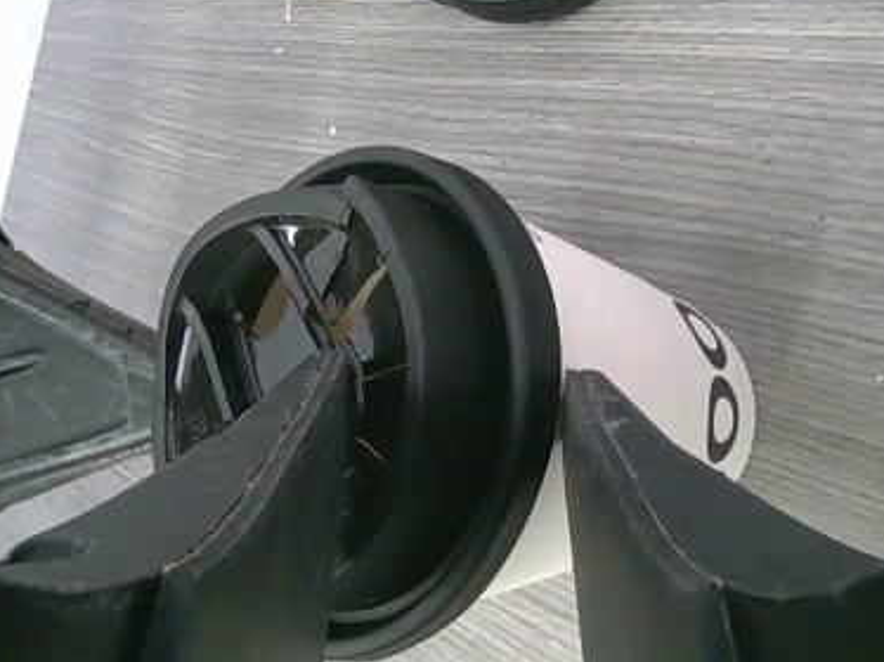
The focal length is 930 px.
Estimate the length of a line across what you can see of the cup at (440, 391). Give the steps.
True size: about 8.2 cm
Endpoints: (321, 164), (539, 578)
Size in the image = sqrt((539 - 321)^2 + (578 - 164)^2) = 468 px
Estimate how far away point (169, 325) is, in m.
0.173
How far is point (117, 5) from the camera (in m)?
0.483
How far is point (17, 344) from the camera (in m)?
0.193
